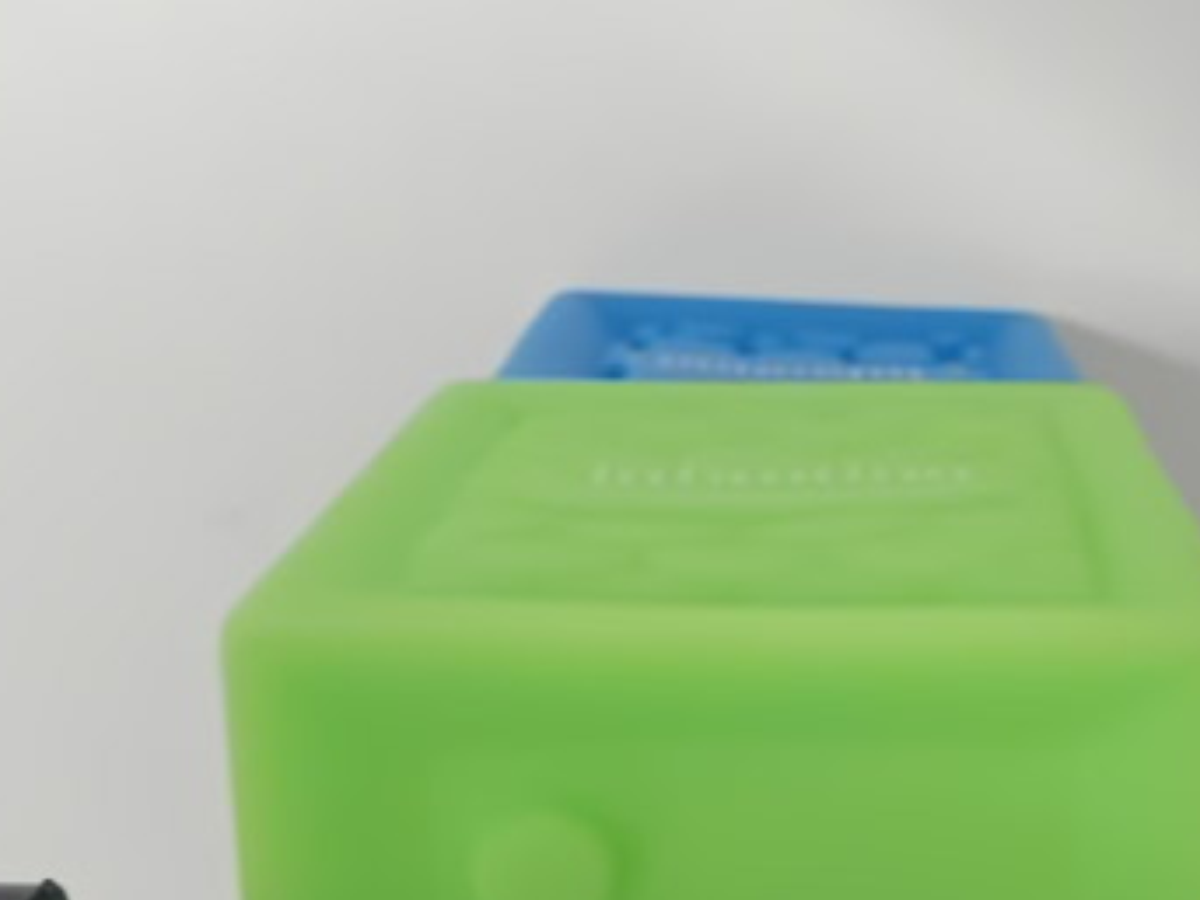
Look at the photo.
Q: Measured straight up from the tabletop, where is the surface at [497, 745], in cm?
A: 10.3cm
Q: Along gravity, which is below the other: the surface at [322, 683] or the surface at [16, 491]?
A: the surface at [16, 491]
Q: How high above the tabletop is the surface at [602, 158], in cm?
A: 0.0cm
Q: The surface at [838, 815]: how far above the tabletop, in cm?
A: 10.2cm
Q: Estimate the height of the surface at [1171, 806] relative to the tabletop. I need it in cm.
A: 10.2cm
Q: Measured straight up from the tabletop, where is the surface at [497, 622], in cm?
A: 10.1cm
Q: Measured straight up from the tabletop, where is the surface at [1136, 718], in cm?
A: 10.2cm
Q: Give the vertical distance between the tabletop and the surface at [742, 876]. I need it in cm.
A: 10.3cm
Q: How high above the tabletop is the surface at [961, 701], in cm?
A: 10.2cm
